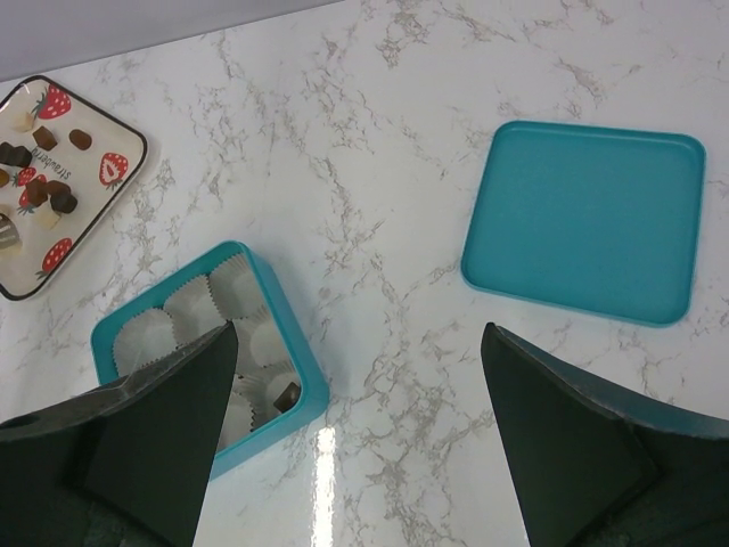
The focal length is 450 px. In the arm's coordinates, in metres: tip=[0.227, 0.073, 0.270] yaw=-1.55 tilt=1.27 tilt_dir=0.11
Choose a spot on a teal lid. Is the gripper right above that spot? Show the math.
Teal lid: at (587, 222)
Going straight down, the gripper lands at: (443, 410)
Error right in the image: about 0.144 m
Error up in the image: about 0.160 m
Image right, in the arm's axes = (cos(yaw), sin(yaw)) = (cos(-1.55), sin(-1.55)) = (0.021, -1.000)
Image up, in the arm's axes = (-sin(yaw), cos(yaw)) = (1.000, 0.021)
Move = error right * image right + error up * image up = 0.144 * (0.021, -1.000) + 0.160 * (1.000, 0.021) = (0.163, -0.141) m
Target = tip + move = (0.227, 0.073) + (0.163, -0.141) = (0.390, -0.068) m
Distance to move = sqrt(0.163^2 + (-0.141)^2) = 0.216 m
Lined up (within 0.02 m)? 0.216 >= 0.02, so no
